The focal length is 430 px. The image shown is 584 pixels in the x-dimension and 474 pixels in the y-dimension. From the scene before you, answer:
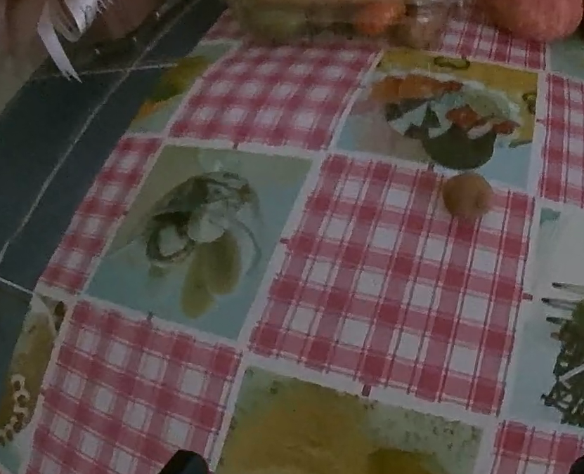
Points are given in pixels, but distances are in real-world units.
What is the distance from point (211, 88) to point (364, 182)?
155 mm

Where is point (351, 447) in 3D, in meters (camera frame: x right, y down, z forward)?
(0.024, 0.090, 0.169)

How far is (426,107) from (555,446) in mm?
211

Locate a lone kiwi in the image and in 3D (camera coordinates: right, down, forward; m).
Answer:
(466, 194), at (0.084, -0.023, 0.200)

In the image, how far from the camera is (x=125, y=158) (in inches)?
11.92

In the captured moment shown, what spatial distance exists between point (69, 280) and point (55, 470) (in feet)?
0.384

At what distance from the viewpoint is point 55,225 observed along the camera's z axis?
289mm

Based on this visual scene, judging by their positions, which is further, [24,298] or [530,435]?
[24,298]

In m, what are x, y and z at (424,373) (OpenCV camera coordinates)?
(0.058, 0.060, 0.179)

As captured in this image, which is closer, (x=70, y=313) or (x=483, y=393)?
(x=483, y=393)

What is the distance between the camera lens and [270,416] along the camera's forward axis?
185 mm

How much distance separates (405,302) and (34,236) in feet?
0.893

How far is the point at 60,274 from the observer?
0.263 metres

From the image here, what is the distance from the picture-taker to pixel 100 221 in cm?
27.6

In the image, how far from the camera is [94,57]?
41.7 cm

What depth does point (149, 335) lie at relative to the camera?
22.2cm

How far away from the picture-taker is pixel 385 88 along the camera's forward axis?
27.6 centimetres

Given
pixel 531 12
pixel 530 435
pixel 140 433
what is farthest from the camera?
pixel 531 12
